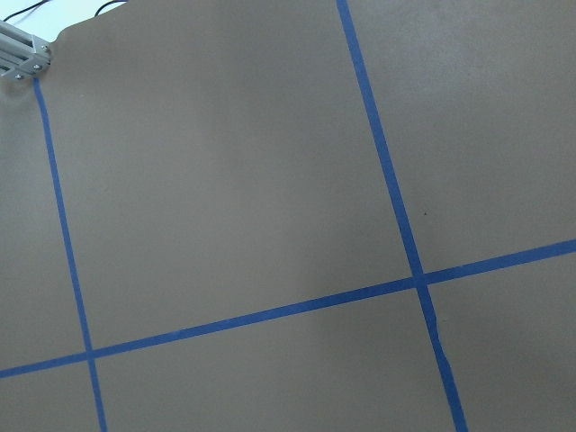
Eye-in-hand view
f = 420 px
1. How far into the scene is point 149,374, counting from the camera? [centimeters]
46.9 centimeters
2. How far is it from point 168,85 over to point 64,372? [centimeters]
37.2 centimeters
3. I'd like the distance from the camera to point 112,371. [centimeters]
48.6 centimeters
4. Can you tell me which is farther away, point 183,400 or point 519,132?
point 183,400
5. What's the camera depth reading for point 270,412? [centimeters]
41.9 centimeters
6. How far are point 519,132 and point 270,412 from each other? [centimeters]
35.2 centimeters
